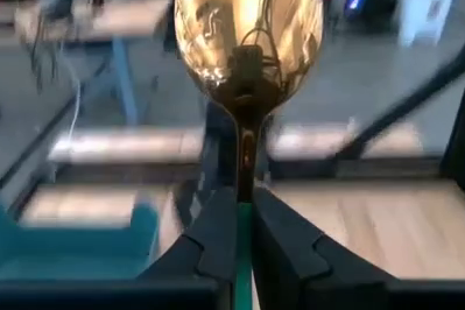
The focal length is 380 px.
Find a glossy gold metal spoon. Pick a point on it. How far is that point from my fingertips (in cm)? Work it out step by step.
Where the fingertips would meet: pixel (243, 208), depth ≈ 11.0 cm
Glossy gold metal spoon: pixel (247, 0), depth ≈ 9.9 cm
Ahead = object depth - fingertip depth = 9.9 - 11.0 = -1.1 cm
Right of the fingertips ≈ 0.0 cm
Down from the fingertips ≈ -5.6 cm
Distance = sqrt(ahead^2 + right^2 + down^2) = sqrt((-1.1)^2 + 0.0^2 + (-5.6)^2) = 5.7 cm
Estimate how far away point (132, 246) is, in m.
0.510
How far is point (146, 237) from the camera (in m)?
0.495
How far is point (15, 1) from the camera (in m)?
2.503
